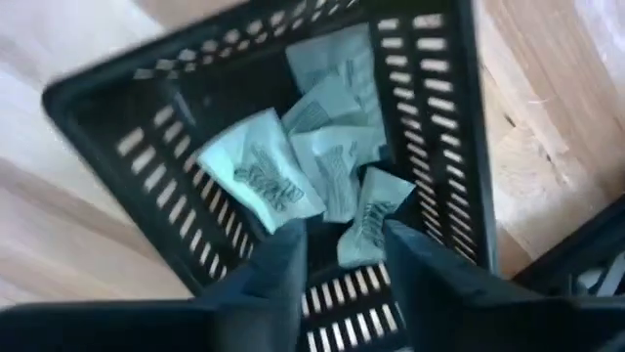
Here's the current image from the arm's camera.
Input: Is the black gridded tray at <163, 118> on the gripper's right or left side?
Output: left
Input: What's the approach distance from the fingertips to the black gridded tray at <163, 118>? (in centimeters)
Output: 2.4
